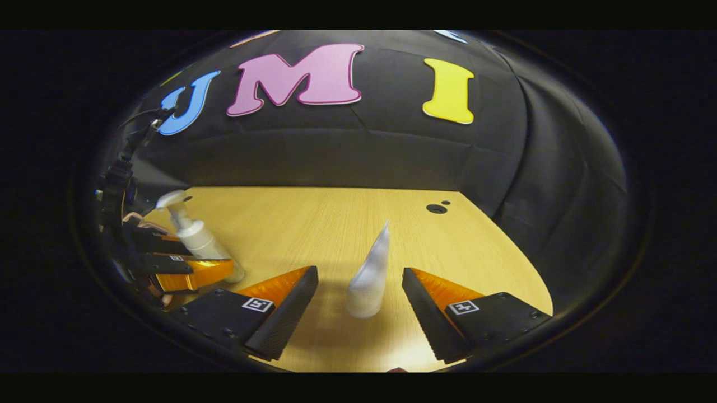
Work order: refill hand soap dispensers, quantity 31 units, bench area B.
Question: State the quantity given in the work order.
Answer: 31 units

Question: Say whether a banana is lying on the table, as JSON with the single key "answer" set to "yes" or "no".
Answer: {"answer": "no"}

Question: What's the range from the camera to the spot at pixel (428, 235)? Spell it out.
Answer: thirty-one centimetres

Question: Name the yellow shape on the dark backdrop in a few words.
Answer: A letter I

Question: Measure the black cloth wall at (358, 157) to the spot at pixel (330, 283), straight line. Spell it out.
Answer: thirty-eight centimetres

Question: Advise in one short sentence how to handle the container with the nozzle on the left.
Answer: Grip it around the body and keep it upright, without pressing the top.

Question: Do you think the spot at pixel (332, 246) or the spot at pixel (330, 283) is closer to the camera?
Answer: the spot at pixel (330, 283)

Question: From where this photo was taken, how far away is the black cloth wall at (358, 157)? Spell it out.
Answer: forty-five centimetres

